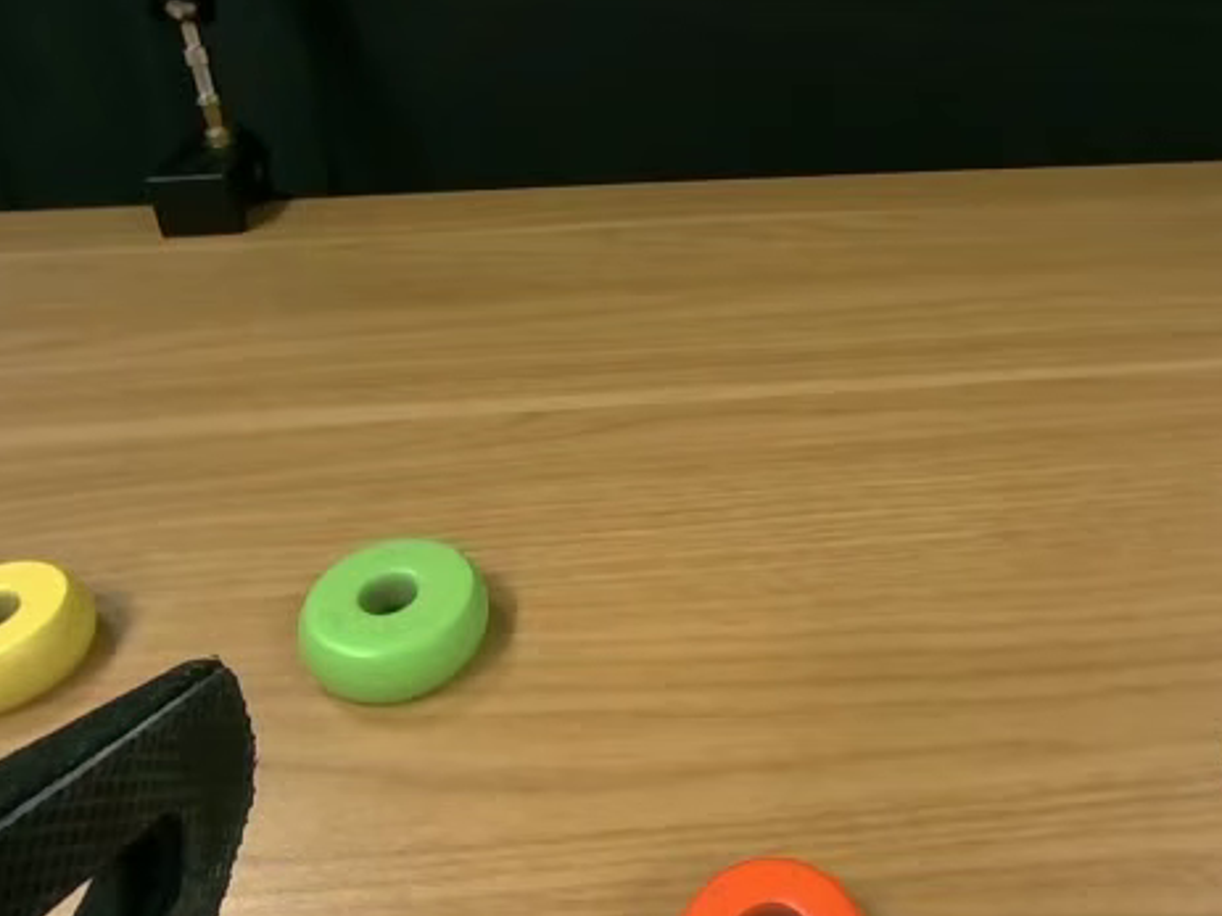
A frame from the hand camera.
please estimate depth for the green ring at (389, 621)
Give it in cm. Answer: 28.6
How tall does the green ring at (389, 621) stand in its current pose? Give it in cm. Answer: 2.1
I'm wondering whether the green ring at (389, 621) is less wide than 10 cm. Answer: Yes.
